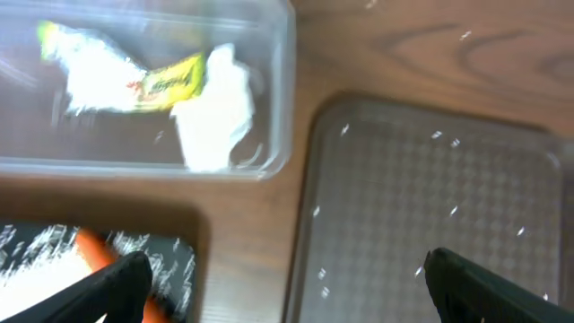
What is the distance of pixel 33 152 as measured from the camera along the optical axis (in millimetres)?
271

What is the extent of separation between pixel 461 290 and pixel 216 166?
242mm

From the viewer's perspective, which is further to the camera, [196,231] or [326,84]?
[326,84]

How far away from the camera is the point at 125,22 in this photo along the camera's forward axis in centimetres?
29.3

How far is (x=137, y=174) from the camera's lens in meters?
0.279

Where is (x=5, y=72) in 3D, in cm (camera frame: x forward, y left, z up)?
(27.5, 27.0, 8.5)

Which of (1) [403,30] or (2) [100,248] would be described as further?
(1) [403,30]

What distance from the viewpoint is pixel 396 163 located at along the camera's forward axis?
30.3cm

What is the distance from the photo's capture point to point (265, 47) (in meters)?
0.305

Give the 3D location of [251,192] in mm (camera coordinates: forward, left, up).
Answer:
(289, 37, -30)

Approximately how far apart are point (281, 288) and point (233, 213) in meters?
0.086

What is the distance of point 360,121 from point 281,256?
0.159 m

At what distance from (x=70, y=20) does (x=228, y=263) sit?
28.7 cm

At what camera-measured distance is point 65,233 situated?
265mm

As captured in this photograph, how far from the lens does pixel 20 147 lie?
271mm

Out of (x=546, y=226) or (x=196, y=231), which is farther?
(x=546, y=226)

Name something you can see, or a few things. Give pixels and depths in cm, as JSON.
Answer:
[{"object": "serving tray", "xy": [395, 215], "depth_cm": 29.7}, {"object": "green-yellow wrapper", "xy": [166, 81], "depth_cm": 26.6}]

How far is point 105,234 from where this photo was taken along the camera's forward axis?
0.268 metres
